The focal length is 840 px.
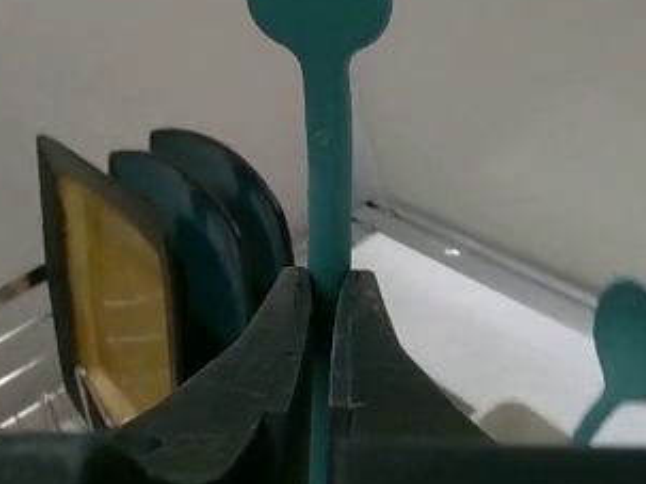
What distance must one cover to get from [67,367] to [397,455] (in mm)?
580

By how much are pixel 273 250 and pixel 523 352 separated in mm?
264

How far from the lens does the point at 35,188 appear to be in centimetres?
67.7

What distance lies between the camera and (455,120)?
2.317 feet

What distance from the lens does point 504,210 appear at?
714mm

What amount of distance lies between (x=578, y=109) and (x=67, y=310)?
37.5cm

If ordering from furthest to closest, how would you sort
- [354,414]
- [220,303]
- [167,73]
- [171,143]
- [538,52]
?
[167,73] → [538,52] → [171,143] → [220,303] → [354,414]

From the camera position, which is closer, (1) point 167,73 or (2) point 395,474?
(2) point 395,474

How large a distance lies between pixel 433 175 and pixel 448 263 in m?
0.091

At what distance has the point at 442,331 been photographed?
0.650 metres

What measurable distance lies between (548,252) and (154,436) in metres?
0.646

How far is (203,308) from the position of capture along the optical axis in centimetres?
43.9

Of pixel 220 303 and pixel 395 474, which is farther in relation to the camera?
pixel 220 303

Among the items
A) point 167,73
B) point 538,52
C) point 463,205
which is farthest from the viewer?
point 463,205

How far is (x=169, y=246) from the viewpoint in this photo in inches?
15.87

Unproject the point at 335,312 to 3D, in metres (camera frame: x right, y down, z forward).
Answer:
(0.002, 0.010, 0.124)

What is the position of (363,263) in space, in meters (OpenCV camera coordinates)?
(0.037, 0.018, 0.752)

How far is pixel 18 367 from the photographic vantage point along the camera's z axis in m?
0.607

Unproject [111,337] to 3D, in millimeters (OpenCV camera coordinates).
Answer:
(-128, 58, 523)

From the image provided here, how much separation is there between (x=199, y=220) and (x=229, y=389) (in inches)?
14.11

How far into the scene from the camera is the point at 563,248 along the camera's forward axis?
2.208 ft

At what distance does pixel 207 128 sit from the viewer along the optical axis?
2.460ft
